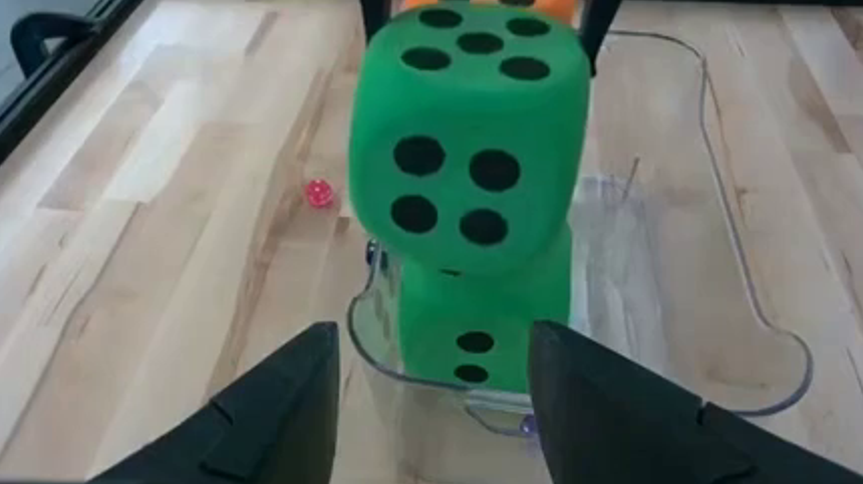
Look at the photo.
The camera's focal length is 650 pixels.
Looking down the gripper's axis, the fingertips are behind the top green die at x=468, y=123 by 0.11 metres.
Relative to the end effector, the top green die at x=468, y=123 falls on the right.
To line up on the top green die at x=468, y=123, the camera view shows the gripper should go up.
